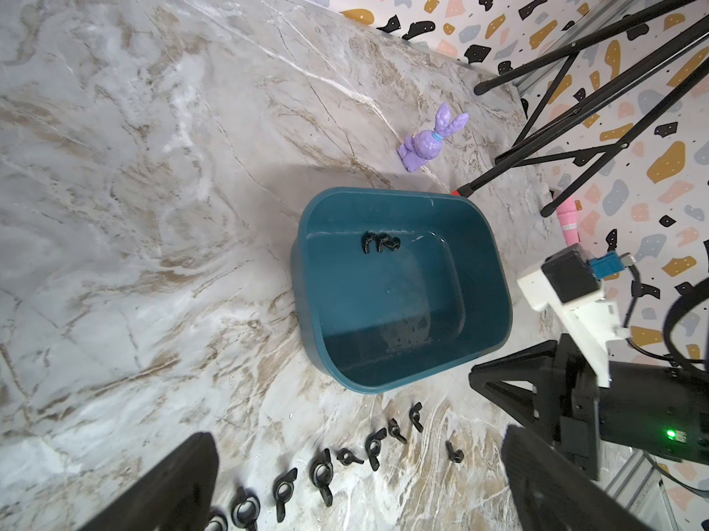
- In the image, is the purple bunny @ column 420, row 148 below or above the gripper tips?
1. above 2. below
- 1
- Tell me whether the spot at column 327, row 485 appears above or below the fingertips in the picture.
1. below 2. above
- 1
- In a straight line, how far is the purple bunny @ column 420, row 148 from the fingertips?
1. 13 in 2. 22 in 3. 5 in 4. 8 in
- 1
